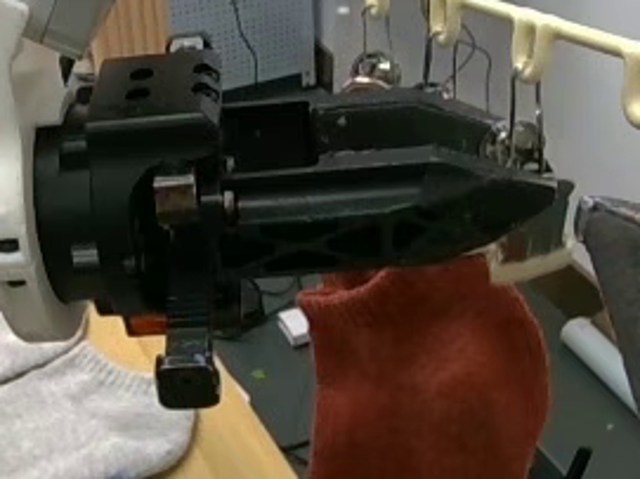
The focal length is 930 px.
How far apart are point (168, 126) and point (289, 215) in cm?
3.3

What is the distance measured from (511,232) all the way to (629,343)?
0.12m

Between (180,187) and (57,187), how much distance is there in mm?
29

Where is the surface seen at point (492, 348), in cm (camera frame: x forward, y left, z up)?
(28.3, -4.9, -3.1)

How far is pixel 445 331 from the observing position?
287mm

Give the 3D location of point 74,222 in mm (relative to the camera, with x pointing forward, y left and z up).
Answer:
(201, 55, 3)

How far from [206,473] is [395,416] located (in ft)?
0.48

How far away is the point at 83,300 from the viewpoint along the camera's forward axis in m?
0.22

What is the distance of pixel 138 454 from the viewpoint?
417 millimetres

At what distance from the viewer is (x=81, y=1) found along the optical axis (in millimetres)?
188

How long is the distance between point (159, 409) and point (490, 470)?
7.55 inches

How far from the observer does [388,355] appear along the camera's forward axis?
30.1 cm

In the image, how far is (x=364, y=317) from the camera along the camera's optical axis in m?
0.30

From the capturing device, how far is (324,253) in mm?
209

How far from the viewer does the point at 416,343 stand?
0.962 feet

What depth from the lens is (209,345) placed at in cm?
19.7

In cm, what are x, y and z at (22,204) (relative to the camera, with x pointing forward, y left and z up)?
(19.6, 6.5, 0.7)
